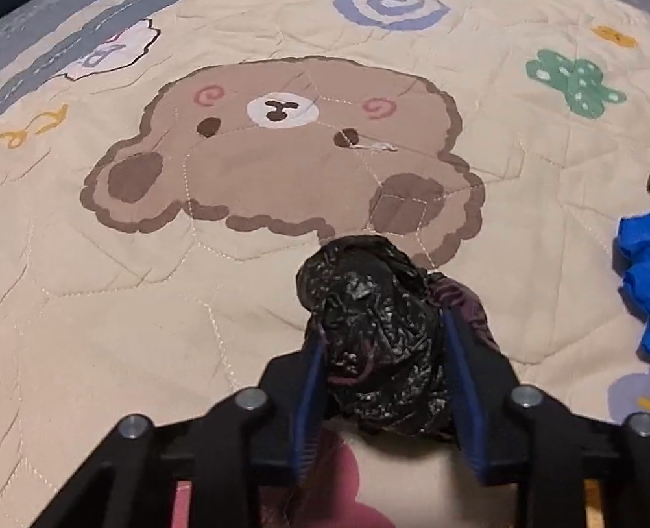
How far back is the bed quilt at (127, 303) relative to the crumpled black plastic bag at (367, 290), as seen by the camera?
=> 2 inches.
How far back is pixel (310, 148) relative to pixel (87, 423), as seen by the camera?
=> 4 inches.
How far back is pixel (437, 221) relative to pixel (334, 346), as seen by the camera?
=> 3 inches.
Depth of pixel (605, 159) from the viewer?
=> 8 inches.
